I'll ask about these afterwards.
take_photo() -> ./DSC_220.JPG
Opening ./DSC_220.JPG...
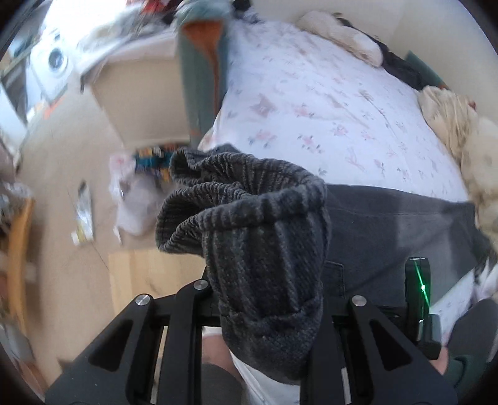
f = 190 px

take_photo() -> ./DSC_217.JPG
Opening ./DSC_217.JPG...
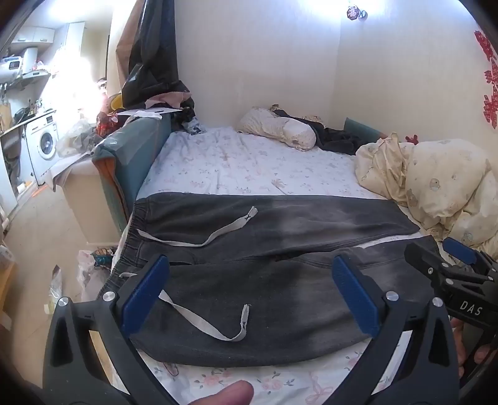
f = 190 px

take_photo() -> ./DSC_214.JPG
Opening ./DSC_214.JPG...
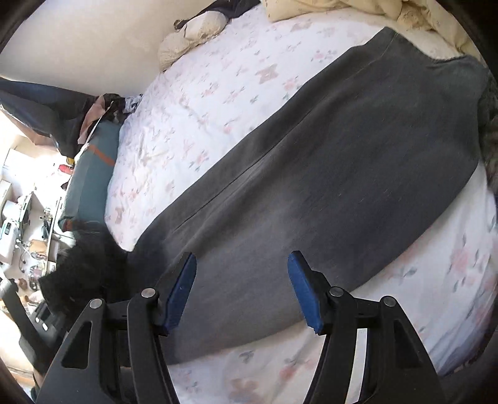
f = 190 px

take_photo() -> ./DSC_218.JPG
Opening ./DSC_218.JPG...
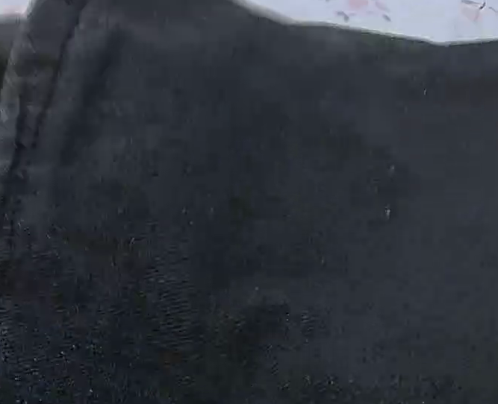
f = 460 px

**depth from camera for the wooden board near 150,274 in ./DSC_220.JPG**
The wooden board near 150,274 in ./DSC_220.JPG sits about 49.3 centimetres away.

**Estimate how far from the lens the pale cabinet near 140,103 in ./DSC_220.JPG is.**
The pale cabinet near 140,103 in ./DSC_220.JPG sits about 50.5 centimetres away.

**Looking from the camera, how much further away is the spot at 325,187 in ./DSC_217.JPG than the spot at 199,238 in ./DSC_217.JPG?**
29.5 centimetres more distance.

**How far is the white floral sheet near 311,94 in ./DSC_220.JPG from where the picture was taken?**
Looks like 41.6 centimetres.

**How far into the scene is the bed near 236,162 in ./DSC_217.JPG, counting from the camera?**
Roughly 85.0 centimetres.

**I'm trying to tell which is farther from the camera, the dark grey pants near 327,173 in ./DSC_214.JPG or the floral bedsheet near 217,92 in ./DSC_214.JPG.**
That's the floral bedsheet.

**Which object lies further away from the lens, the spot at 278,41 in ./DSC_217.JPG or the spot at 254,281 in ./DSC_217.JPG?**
The spot at 278,41 in ./DSC_217.JPG, by depth.

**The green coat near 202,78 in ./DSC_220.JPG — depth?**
That's 27.8 centimetres.

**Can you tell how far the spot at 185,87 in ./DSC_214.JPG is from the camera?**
It's 55.0 centimetres away.

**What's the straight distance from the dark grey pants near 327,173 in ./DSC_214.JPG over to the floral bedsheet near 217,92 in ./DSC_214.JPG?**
The distance is about 33.9 centimetres.

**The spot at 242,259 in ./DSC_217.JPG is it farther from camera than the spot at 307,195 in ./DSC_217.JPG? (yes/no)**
No

